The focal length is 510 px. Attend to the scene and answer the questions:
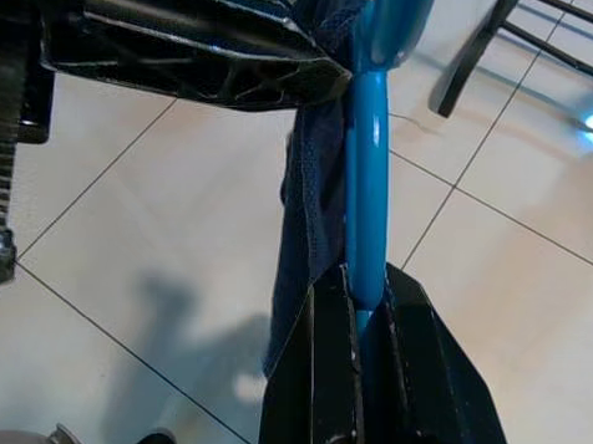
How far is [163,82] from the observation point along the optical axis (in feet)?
0.351

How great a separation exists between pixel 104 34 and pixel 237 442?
73.3cm

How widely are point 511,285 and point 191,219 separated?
54.0 cm

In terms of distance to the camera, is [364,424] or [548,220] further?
[548,220]

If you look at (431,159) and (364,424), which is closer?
(364,424)

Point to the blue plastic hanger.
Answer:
[369, 185]

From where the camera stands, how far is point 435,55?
96.7cm

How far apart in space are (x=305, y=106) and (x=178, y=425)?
727 millimetres

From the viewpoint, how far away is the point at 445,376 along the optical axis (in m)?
0.069

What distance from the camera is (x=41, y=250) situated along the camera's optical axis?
85.9 centimetres

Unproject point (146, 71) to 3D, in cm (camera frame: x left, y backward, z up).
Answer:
(3.1, -10.4, 3.1)

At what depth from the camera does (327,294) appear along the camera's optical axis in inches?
3.28

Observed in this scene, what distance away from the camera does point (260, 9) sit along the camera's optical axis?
0.106 m

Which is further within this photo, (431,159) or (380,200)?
(431,159)

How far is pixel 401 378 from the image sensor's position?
0.069 metres

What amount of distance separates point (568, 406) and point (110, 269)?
741mm

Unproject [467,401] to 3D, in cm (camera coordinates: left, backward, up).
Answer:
(-2.3, -6.8, -2.4)

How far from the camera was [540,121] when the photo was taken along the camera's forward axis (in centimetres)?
89.8
